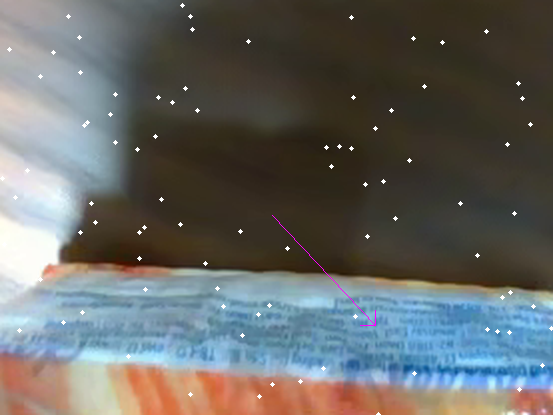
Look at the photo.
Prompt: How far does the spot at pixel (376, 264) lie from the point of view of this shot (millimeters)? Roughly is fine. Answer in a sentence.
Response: From where the picture was taken, the spot at pixel (376, 264) is about 90 mm away.

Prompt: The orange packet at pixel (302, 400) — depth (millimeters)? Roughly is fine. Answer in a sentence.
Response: The orange packet at pixel (302, 400) sits 61 mm from the camera.

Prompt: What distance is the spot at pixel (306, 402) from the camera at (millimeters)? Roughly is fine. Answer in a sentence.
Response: The camera is separated from the spot at pixel (306, 402) by 61 mm.

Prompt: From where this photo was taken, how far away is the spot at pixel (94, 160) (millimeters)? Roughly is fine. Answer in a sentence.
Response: Seen from the camera, the spot at pixel (94, 160) lies at a depth of 90 mm.

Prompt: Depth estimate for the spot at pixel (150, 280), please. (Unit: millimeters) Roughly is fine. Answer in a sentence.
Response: Looking through the camera, the spot at pixel (150, 280) is about 82 mm away.

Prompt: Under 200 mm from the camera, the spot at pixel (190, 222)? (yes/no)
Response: Yes.

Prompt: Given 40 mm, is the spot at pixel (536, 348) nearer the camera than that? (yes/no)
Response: No.

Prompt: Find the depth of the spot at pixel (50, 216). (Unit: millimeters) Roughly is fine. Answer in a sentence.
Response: The picture puts the spot at pixel (50, 216) at a depth of 95 mm.

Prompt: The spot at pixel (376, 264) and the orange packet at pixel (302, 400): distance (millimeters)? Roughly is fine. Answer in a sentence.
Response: The vector from the spot at pixel (376, 264) to the orange packet at pixel (302, 400) has a length of 34 mm.

